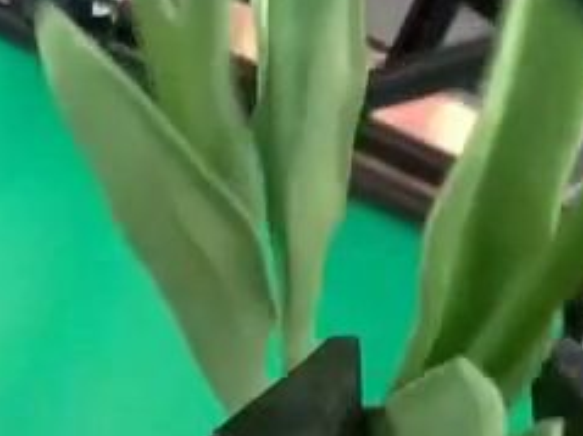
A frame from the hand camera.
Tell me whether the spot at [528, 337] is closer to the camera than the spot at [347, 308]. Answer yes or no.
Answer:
Yes.
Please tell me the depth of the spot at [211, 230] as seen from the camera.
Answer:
Roughly 4.8 inches.
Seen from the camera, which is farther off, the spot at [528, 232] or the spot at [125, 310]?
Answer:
The spot at [125, 310].
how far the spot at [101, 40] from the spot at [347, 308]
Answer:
Roughly 8.3 inches.
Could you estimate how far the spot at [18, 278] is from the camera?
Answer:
Roughly 14.8 inches.
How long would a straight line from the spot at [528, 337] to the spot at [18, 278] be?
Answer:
Roughly 12.8 inches.
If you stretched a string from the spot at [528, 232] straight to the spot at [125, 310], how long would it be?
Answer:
Roughly 12.4 inches.
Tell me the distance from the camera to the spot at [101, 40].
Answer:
Roughly 18.5 inches.
